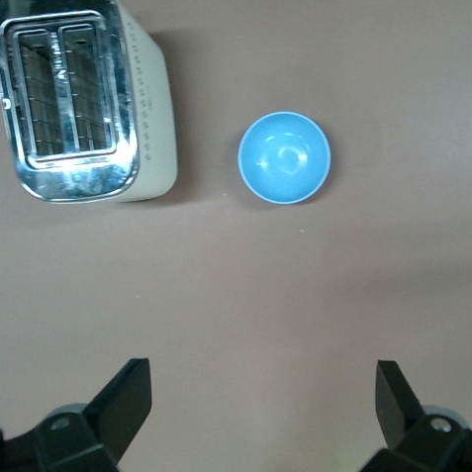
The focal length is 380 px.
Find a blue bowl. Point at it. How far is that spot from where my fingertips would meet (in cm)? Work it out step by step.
Where the fingertips would meet: at (263, 383), depth: about 16.4 cm
Blue bowl: at (285, 149), depth: about 60.1 cm
Ahead = object depth - fingertip depth = 60.1 - 16.4 = 43.7 cm
Right of the fingertips: about 0.8 cm
Down from the fingertips: about -20.1 cm
Total distance = sqrt(ahead^2 + right^2 + down^2) = sqrt(43.7^2 + 0.8^2 + (-20.1)^2) = 48.1 cm
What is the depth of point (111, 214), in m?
0.63
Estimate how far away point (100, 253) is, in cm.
63.7
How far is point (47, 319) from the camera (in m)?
0.65
